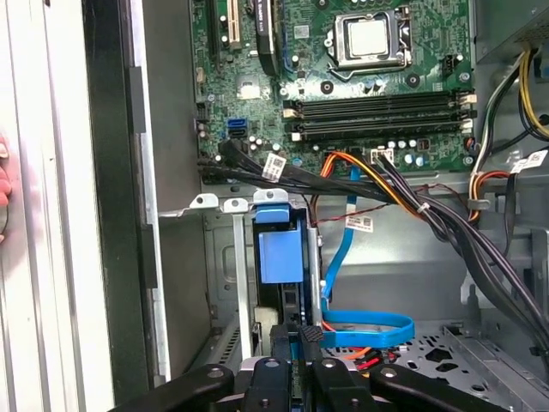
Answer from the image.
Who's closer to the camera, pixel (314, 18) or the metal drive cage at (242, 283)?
The metal drive cage at (242, 283).
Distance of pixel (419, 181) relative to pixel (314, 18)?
17.6cm.
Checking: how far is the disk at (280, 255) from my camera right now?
17.3cm.
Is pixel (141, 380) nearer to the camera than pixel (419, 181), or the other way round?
Pixel (141, 380).
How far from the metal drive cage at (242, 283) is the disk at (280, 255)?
2.6cm.
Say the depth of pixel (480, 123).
30.2cm.
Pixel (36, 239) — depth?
35.6cm.
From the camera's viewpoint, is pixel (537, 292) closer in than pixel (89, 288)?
Yep.
